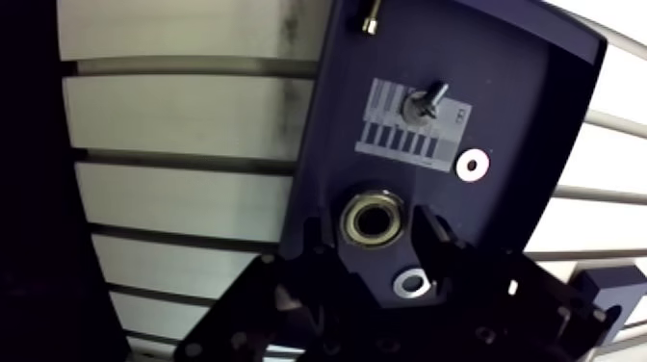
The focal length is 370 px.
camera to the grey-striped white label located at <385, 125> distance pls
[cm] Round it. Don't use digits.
Seventeen centimetres

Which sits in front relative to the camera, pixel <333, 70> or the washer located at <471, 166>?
Pixel <333, 70>

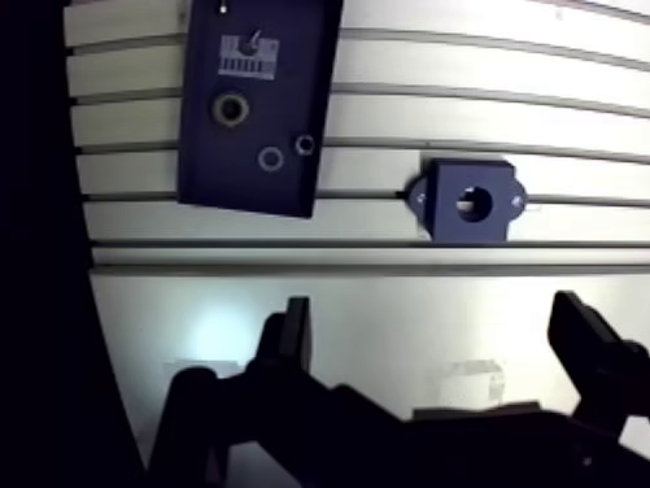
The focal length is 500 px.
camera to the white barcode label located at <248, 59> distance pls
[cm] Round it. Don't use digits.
Forty-one centimetres

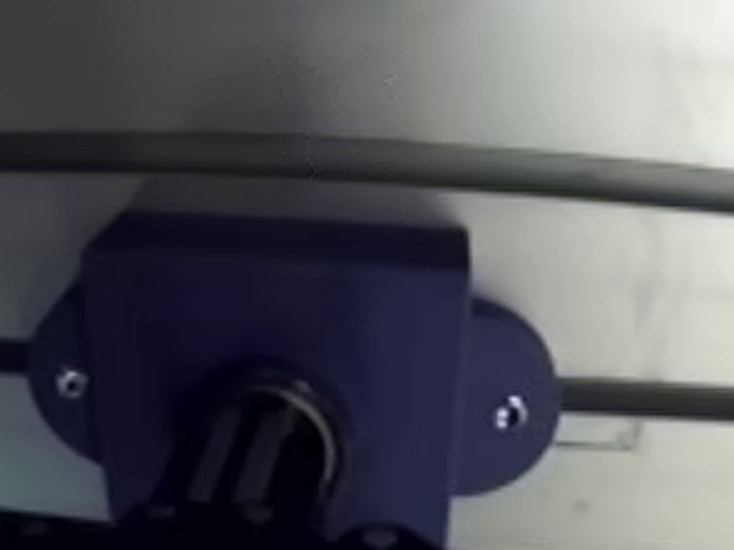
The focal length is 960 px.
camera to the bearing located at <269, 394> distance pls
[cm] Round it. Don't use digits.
Eighteen centimetres

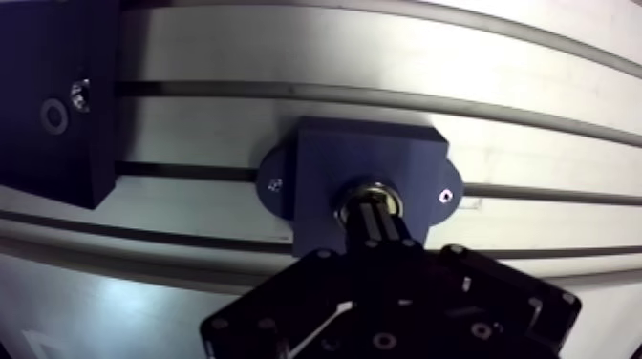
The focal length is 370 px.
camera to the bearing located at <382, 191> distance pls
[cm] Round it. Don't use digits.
Eighteen centimetres

